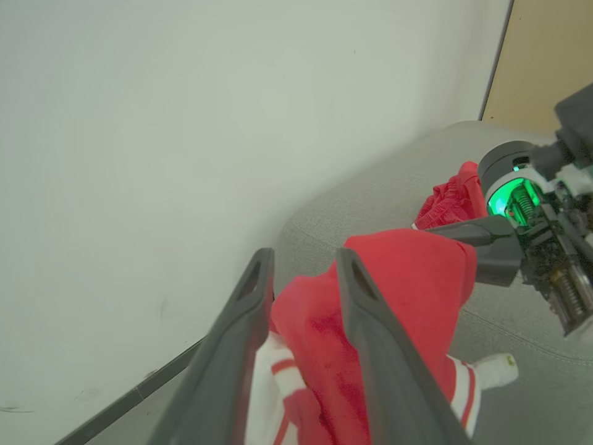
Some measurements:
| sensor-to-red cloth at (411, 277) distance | 12.4 cm |
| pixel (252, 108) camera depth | 53.2 cm |
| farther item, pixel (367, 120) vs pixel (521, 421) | pixel (367, 120) |
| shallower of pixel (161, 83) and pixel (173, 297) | pixel (161, 83) |
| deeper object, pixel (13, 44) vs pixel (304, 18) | pixel (304, 18) |
